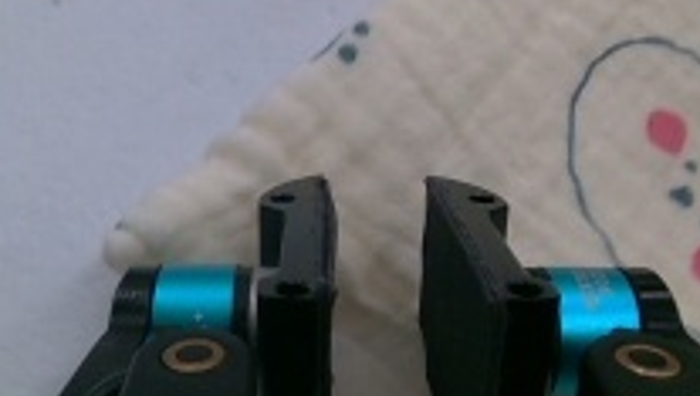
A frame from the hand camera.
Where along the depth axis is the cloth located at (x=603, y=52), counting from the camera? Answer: Somewhere near 5.5 in.
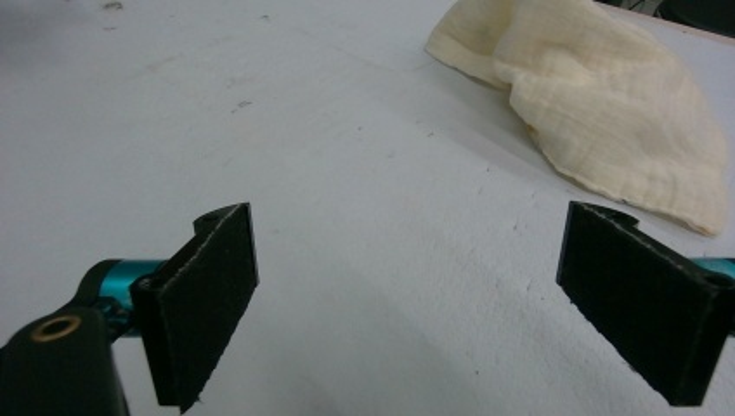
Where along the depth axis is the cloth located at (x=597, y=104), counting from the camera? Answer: Somewhere near 7.8 in.
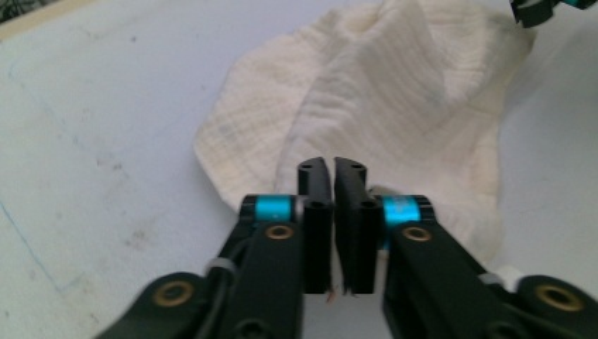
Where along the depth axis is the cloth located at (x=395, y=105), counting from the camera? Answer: Somewhere near 7.4 in.
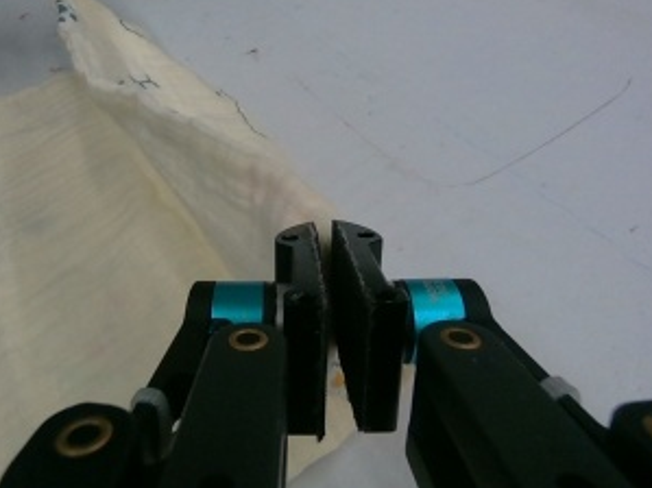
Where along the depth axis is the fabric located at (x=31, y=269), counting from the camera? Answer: Somewhere near 8.1 in.
